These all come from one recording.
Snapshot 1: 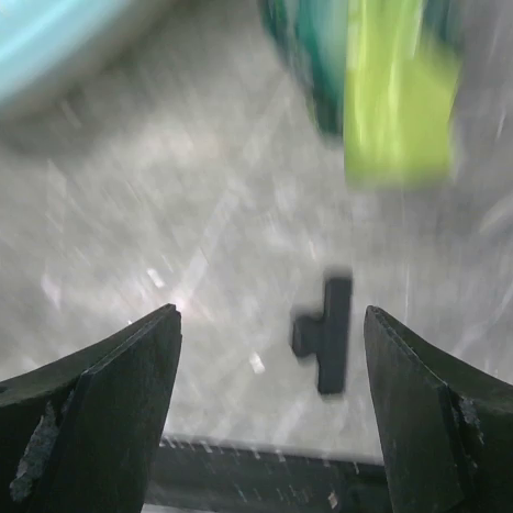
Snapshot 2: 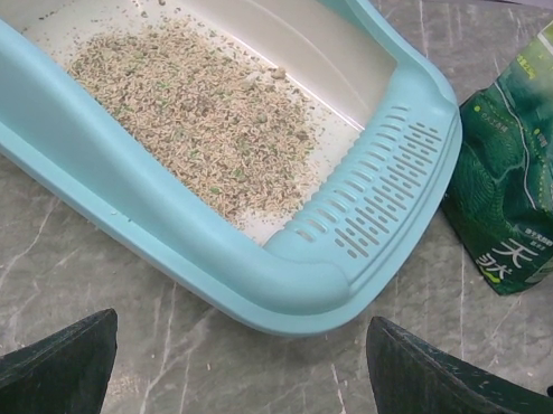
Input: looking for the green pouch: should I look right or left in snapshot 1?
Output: right
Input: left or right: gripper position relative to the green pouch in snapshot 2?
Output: left
